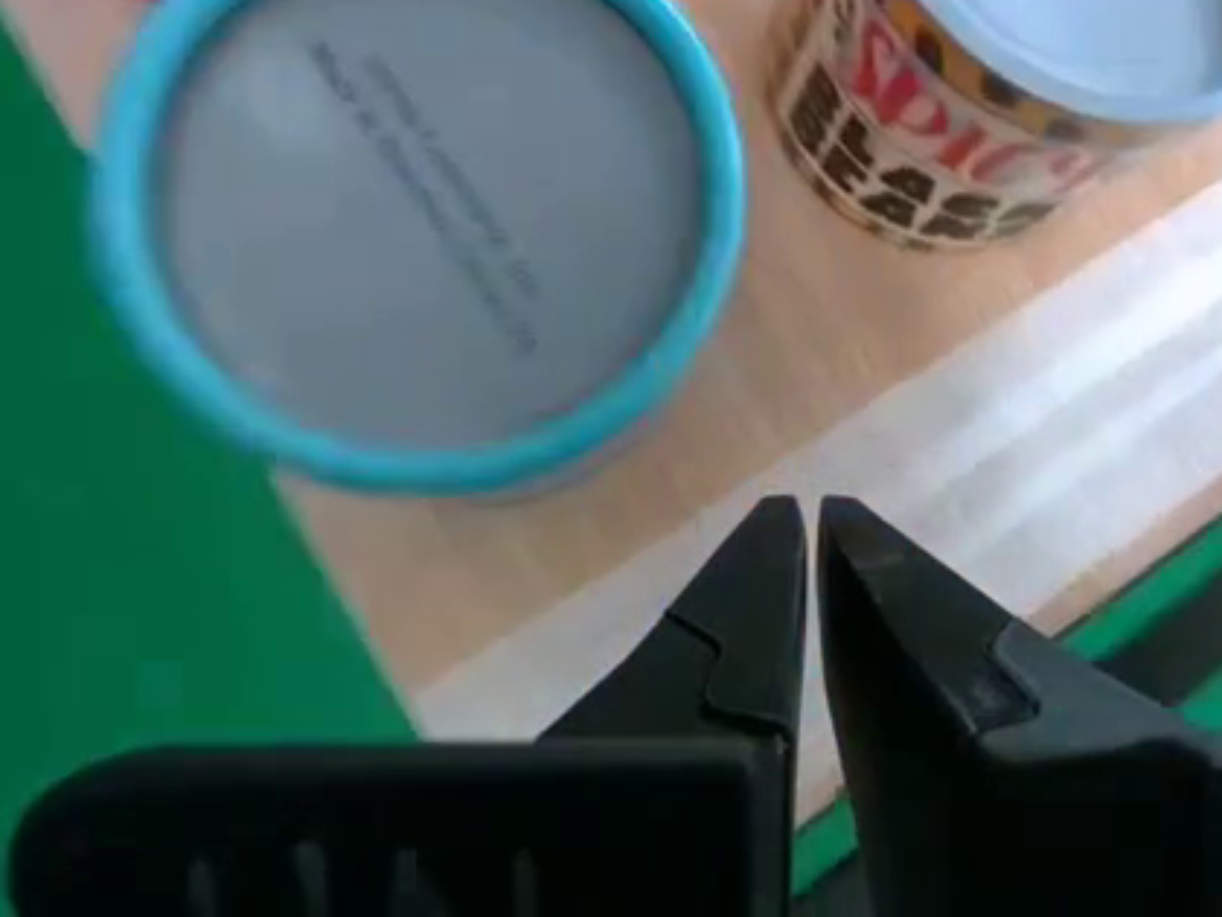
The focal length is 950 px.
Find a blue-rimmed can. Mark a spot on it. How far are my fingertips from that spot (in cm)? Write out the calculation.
Where the fingertips would meet: pixel (832, 550), depth ~ 10.9 cm
Blue-rimmed can: pixel (426, 173), depth ~ 10.1 cm
Forward = object depth - fingertip depth = 10.1 - 10.9 = -0.8 cm
Right of the fingertips ~ -4.4 cm
Down from the fingertips ~ -4.2 cm
Distance = sqrt(forward**2 + right**2 + down**2) = sqrt((-0.8)**2 + (-4.4)**2 + (-4.2)**2) = 6.1 cm
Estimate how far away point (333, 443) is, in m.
0.096
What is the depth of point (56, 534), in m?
0.273
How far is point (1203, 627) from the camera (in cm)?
12.8
